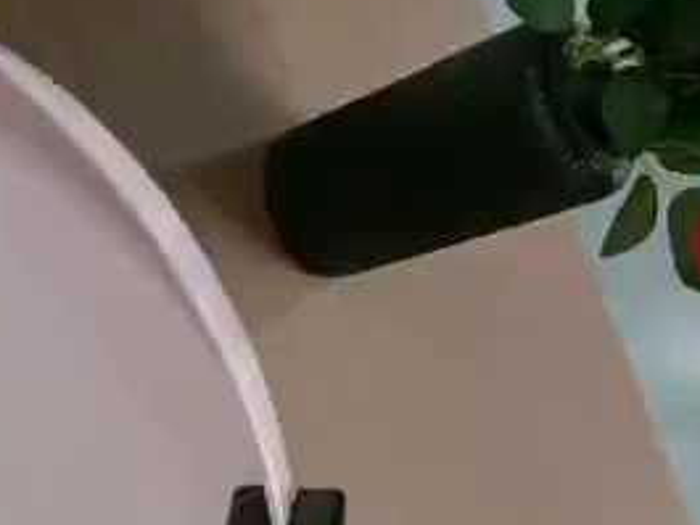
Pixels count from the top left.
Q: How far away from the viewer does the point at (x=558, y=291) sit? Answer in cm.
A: 78.6
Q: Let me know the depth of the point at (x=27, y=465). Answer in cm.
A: 18.6
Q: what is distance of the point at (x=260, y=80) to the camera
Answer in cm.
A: 60.5
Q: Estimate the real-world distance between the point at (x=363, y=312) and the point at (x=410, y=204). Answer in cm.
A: 11.6
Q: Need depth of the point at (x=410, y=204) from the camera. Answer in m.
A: 0.529
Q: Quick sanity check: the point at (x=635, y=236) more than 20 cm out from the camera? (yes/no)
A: yes
